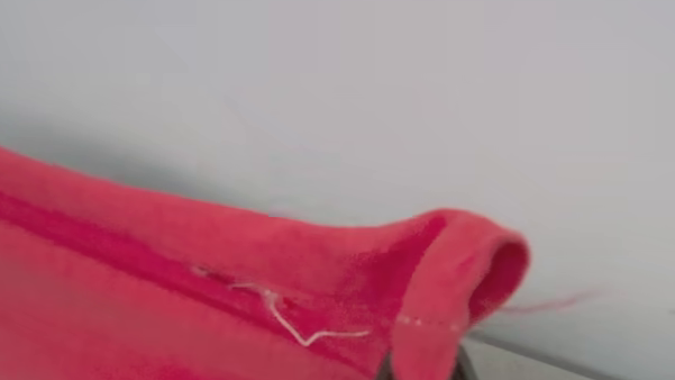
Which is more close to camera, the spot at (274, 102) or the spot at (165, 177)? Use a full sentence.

In this photo, of the spot at (274, 102) and the spot at (165, 177), the one closer to the camera is the spot at (274, 102).

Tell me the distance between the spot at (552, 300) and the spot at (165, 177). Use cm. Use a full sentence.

The real-world distance between the spot at (552, 300) and the spot at (165, 177) is approximately 43.2 cm.

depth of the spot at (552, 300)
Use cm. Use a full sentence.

From where the picture was taken, the spot at (552, 300) is about 50.9 cm away.

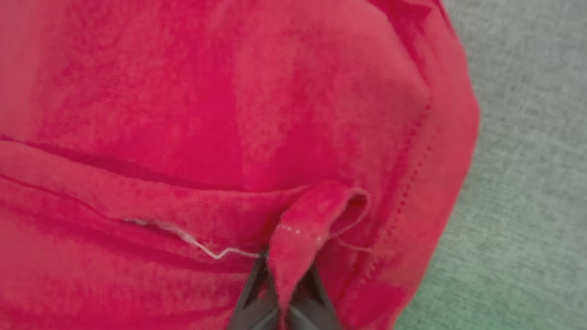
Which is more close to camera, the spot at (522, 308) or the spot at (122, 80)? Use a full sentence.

In this photo, of the spot at (522, 308) and the spot at (122, 80), the one closer to the camera is the spot at (522, 308).

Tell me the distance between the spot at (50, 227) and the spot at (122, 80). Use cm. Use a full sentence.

The real-world distance between the spot at (50, 227) and the spot at (122, 80) is approximately 5.4 cm.

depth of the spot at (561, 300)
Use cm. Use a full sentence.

From where the picture was taken, the spot at (561, 300) is about 8.6 cm away.

